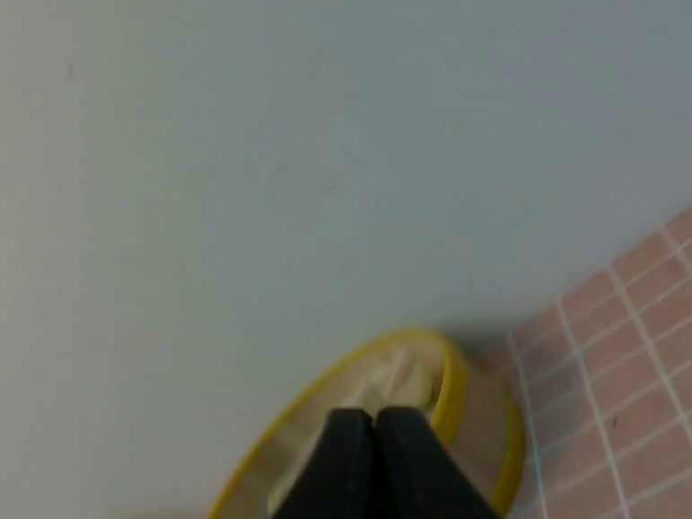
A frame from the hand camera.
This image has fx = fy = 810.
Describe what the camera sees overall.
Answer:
The view is tilted and a bit blurry, with a plain pale grey surface filling much of it and pinkish-brown tiles with light grout lines at the right. A beige container with yellow edging sits near the bottom, with something pale inside it. Dark gripper fingers stick up from the bottom edge.
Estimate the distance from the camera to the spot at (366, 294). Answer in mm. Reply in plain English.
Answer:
It's roughly 672mm from the lens.
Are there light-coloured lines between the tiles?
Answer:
Yes, pale grout lines run between the tiles.
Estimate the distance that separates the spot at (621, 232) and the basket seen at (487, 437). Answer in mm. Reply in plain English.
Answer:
About 210mm.
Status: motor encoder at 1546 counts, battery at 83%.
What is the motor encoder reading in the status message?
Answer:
1546 counts
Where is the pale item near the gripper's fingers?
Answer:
It is inside the beige container with the yellow rim.
